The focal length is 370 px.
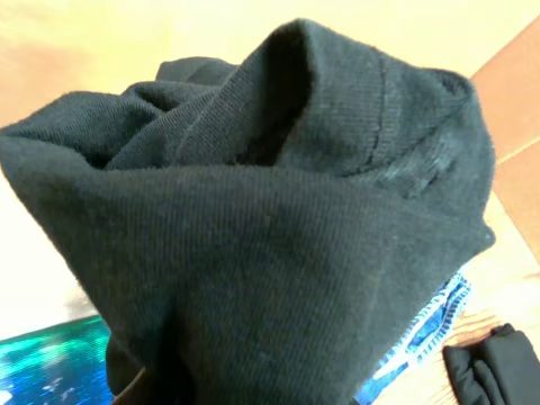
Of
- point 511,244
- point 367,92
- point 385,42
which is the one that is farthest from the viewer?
point 511,244

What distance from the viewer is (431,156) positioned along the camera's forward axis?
69 mm

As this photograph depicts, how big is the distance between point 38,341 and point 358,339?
0.353 m

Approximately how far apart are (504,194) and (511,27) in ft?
1.015

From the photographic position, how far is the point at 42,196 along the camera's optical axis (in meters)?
0.060

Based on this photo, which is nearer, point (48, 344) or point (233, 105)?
point (233, 105)

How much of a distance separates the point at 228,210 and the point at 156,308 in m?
0.021

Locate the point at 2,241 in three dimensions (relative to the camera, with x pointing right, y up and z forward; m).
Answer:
(-0.290, -0.042, 0.370)

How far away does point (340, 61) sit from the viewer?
62 mm

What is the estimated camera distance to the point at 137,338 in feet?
0.201

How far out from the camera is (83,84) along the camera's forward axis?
364mm

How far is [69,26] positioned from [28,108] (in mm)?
111

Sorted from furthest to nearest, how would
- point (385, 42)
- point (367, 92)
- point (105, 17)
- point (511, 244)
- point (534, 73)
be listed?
point (511, 244), point (534, 73), point (385, 42), point (105, 17), point (367, 92)

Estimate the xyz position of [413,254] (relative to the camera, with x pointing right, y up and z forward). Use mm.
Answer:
(24, -9, 65)

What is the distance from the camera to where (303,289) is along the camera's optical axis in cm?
5.6

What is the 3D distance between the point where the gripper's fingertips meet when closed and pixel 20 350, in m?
0.310

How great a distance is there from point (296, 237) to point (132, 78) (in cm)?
39.0

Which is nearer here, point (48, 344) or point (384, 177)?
point (384, 177)

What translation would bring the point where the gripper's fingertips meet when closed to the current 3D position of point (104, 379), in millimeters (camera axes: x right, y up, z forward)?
(-139, -125, 218)

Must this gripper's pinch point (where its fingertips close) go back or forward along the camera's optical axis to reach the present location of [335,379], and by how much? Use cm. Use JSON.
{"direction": "back", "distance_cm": 3.8}

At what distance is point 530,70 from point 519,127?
0.328ft

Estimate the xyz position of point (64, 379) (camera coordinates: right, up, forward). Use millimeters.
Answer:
(-179, -154, 300)

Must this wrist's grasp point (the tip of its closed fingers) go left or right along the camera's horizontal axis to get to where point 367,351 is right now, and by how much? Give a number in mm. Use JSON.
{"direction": "right", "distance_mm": 25}

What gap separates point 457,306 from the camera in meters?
0.555

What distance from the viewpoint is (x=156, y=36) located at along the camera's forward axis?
0.351 m

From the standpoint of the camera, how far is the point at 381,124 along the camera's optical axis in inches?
2.51
